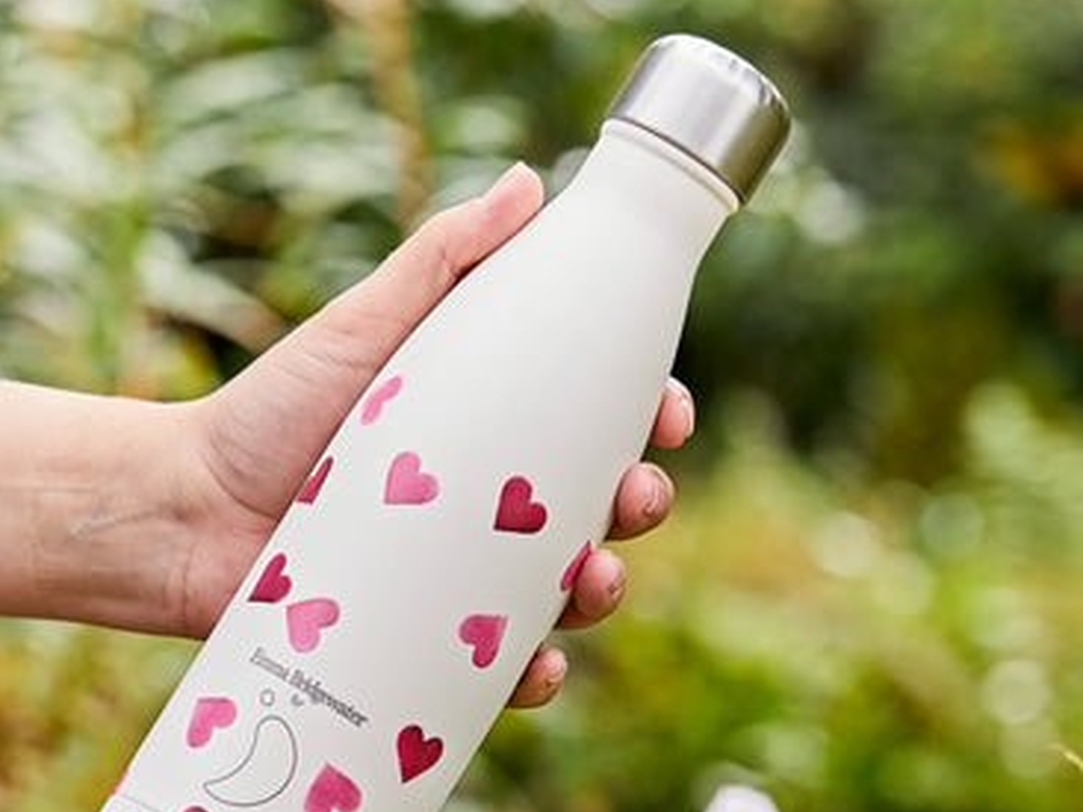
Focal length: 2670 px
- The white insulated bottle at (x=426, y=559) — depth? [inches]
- It's 25.1 inches away.
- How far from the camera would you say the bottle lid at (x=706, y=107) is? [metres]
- I'd say 0.651 metres.
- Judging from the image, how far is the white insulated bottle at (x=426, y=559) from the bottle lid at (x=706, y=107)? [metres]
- About 0.131 metres apart.
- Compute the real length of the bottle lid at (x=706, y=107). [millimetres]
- About 41 millimetres.
